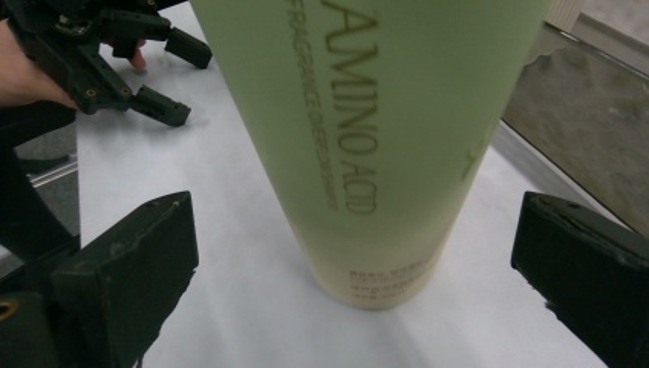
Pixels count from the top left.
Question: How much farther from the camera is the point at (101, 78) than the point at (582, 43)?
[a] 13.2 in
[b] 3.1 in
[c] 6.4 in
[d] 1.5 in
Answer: b

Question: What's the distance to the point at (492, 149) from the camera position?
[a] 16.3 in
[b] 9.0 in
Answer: b

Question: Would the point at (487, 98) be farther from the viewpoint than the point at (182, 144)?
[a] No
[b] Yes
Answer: a

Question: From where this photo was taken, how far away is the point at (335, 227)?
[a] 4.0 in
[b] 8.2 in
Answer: a

